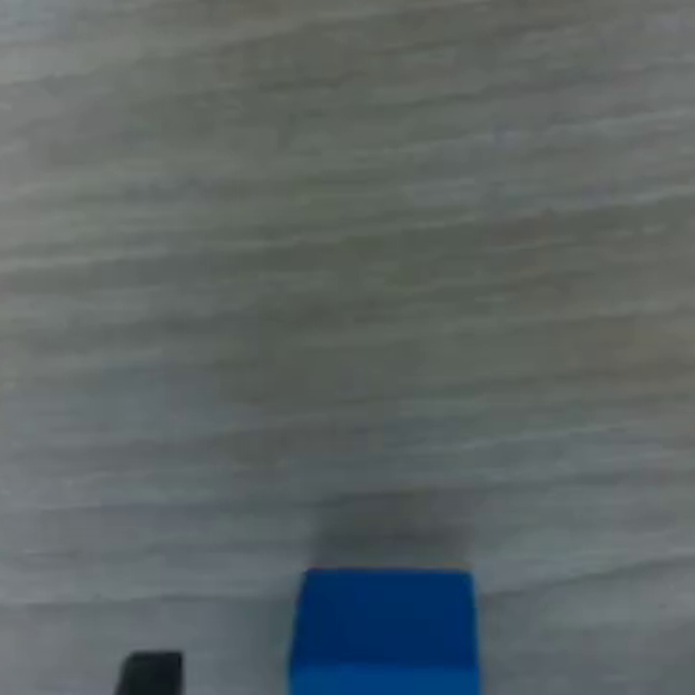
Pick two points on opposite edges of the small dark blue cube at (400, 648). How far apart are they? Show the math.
Physical size: about 2.5 cm
Opposite edges: (291, 648), (477, 648)
Size in the image = 477 - 291 = 186 px
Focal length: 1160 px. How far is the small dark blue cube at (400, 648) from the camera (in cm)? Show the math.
Depth = focal length * physical size / size in the image = 1160 * 2.5 / 186 = 15.6 cm
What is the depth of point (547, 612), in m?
0.175
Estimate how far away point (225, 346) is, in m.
0.171
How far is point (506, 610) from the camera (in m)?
0.176
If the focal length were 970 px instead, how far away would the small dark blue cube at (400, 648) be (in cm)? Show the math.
Depth = focal length * physical size / size in the image = 970 * 2.5 / 186 = 13.0 cm
